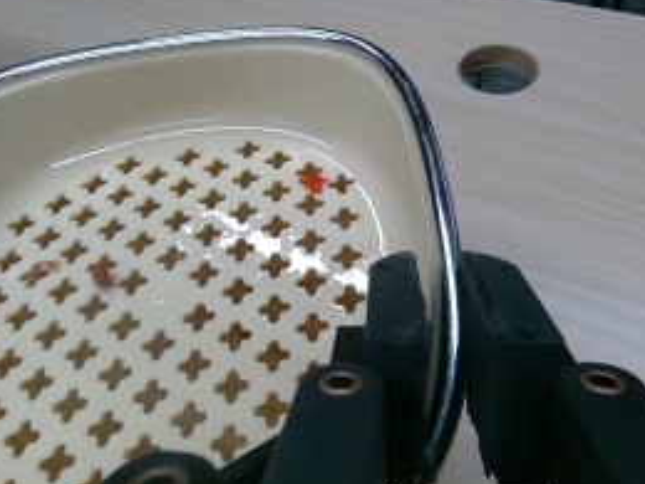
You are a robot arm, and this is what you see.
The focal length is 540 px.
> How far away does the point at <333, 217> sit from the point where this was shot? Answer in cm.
17.7 cm.
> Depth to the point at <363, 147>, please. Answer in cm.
18.3 cm.
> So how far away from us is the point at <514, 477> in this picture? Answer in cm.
7.4 cm.
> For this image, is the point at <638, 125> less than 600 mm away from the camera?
Yep.
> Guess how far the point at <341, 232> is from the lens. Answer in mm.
173 mm.
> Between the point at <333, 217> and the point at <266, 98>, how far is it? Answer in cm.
5.3 cm.
